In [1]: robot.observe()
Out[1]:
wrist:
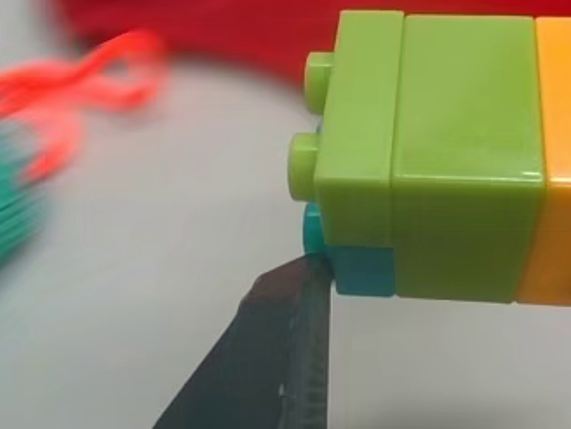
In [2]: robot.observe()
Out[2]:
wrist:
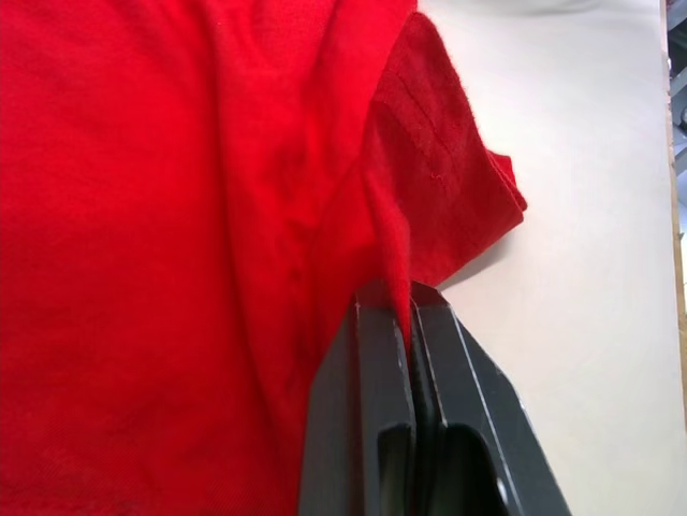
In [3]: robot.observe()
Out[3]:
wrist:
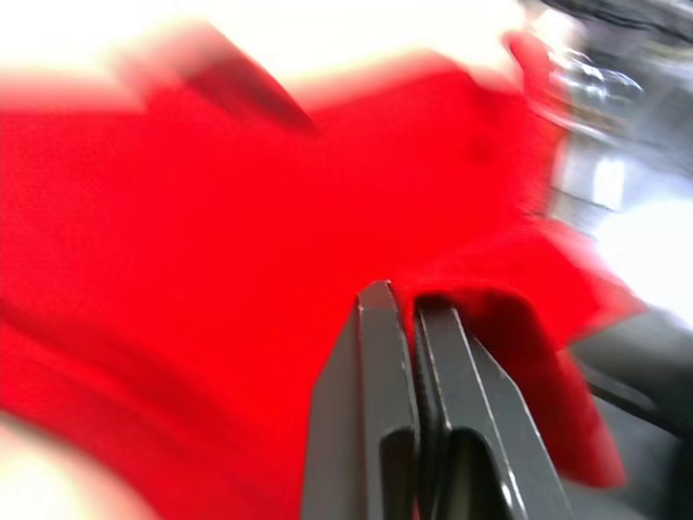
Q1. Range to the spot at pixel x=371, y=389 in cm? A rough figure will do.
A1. around 6 cm

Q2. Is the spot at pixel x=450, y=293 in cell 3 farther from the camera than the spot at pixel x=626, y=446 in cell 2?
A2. nope

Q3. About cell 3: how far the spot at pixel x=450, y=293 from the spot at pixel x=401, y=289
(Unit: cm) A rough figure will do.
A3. around 1 cm

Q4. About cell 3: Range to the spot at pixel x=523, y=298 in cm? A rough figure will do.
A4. around 8 cm

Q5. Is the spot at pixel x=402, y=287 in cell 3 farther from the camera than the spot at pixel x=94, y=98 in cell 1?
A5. nope

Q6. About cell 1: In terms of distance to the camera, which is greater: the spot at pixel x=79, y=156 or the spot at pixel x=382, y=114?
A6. the spot at pixel x=79, y=156

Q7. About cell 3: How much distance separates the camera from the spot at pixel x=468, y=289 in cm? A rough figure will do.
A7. around 8 cm

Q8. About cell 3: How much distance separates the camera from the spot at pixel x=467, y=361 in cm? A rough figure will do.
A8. around 7 cm

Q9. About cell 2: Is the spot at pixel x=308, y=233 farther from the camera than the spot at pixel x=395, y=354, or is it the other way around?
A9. the spot at pixel x=308, y=233

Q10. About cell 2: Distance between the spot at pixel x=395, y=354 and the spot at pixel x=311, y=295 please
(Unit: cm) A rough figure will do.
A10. around 4 cm

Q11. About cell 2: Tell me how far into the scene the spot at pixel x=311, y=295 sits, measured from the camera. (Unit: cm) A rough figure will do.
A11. around 10 cm

